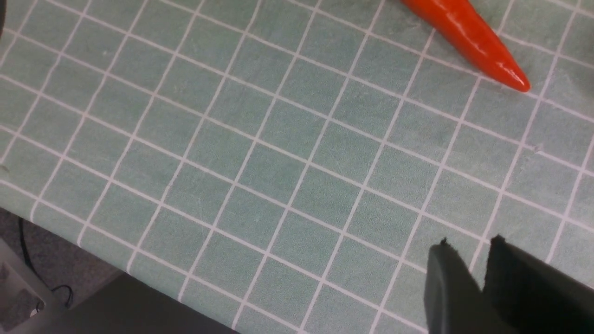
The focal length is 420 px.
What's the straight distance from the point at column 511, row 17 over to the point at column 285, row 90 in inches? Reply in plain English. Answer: About 7.6 inches apart.
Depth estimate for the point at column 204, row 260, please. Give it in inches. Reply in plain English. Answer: The depth is 13.3 inches.
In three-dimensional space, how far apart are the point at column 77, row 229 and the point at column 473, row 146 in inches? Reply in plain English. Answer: Estimated: 13.0 inches.
